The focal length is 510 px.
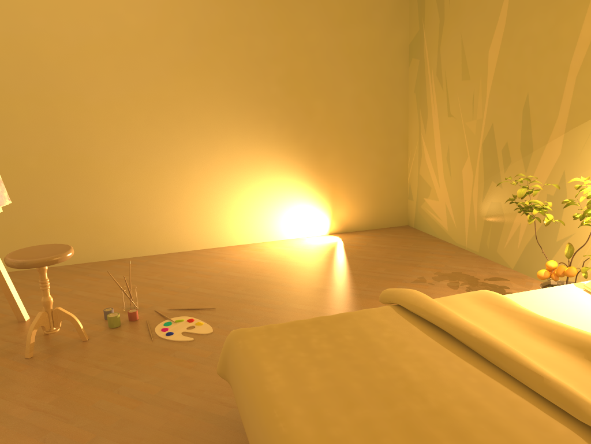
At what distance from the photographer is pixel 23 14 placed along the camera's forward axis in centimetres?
401

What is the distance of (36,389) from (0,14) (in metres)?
3.02

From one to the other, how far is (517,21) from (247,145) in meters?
2.40

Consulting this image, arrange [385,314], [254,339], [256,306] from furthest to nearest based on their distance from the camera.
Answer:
[256,306] > [385,314] > [254,339]

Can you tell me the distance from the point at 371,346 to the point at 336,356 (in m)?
0.15

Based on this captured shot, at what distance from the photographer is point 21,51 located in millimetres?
4051

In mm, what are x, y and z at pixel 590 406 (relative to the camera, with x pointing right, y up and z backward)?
(773, -483, -1340)

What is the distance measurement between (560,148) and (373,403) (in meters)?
2.55

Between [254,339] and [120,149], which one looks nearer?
[254,339]

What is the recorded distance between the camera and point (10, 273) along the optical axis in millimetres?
4302

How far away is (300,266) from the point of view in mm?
4164

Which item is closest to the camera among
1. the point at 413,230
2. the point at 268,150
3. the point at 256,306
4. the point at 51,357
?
the point at 51,357

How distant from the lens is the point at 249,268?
4.16 meters

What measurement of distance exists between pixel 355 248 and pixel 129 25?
2694 mm

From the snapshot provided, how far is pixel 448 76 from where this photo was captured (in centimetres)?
441

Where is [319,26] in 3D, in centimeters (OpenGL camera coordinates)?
(22, 178, -469)

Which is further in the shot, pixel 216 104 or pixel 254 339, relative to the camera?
pixel 216 104

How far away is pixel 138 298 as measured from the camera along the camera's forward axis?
3.61 metres

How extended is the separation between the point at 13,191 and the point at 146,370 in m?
2.49

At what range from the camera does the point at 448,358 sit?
1729 mm

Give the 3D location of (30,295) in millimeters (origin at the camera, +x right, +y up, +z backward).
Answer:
(-1947, -537, -3766)

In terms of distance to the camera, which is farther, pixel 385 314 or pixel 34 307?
pixel 34 307

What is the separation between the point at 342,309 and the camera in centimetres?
326
